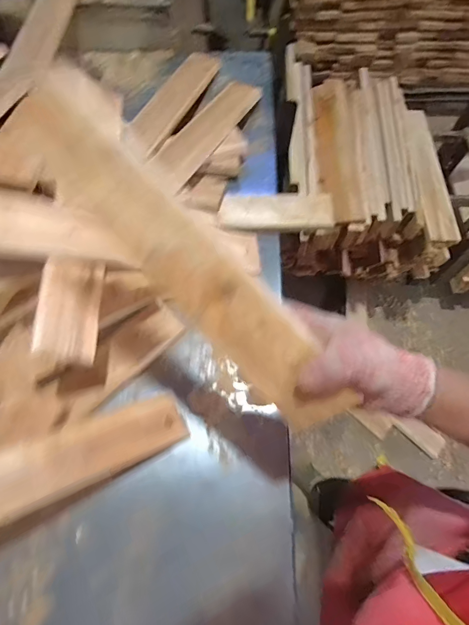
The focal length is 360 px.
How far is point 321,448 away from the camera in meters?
1.29

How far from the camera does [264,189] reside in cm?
77.2

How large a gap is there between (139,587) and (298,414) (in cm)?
37.8

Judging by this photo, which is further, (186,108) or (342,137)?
(342,137)

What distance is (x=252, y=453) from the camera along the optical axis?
1.898 ft

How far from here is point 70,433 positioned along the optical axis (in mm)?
508

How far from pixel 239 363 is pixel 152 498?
32.6cm

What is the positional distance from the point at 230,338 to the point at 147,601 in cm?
42.0

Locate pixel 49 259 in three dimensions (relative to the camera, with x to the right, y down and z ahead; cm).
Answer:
(-26.4, -7.5, 51.5)

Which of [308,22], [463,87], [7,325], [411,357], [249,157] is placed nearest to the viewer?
[411,357]

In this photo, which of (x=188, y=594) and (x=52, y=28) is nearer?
(x=188, y=594)

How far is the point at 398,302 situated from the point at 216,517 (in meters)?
1.34

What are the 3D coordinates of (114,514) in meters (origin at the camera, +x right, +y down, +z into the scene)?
(-0.178, 0.299, 0.535)

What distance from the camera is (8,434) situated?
501 millimetres

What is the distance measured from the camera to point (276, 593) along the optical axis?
495 mm

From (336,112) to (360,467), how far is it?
3.755 feet

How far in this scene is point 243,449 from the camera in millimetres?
579

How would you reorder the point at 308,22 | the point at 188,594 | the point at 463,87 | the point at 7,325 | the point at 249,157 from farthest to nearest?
the point at 463,87
the point at 308,22
the point at 249,157
the point at 7,325
the point at 188,594

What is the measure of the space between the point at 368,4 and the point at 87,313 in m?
1.75

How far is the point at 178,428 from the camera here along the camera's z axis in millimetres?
575

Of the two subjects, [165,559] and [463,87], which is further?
[463,87]

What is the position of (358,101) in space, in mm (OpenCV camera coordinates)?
(381, -650, 1114)

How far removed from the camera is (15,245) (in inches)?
19.53
